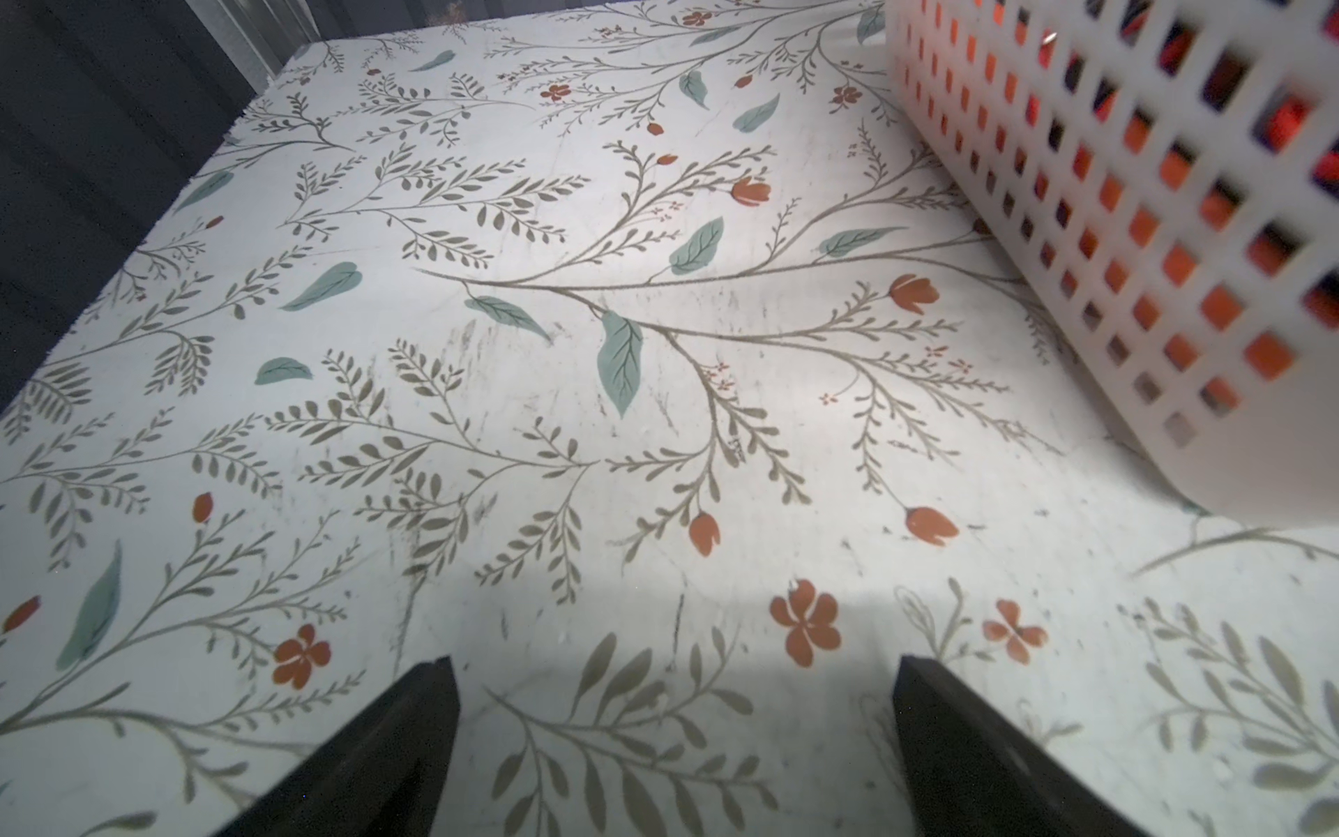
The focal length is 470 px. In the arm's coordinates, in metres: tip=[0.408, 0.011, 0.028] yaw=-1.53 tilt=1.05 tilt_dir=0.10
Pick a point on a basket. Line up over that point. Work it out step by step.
Basket: at (1132, 129)
Where the gripper would land: (676, 692)
Offset right in the image: about 0.095 m
Offset up in the image: about 0.081 m
Image right, in the arm's axes = (cos(yaw), sin(yaw)) = (cos(-1.53), sin(-1.53)) = (0.041, -0.999)
Image up, in the arm's axes = (-sin(yaw), cos(yaw)) = (0.999, 0.041)
Move = offset right * image right + offset up * image up = 0.095 * (0.041, -0.999) + 0.081 * (0.999, 0.041) = (0.085, -0.092) m
Goal = tip + move = (0.408, 0.011) + (0.085, -0.092) = (0.493, -0.081) m
Length of the move = sqrt(0.085^2 + (-0.092)^2) = 0.125 m
Lined up before moving (within 0.02 m)? 0.125 >= 0.02, so no
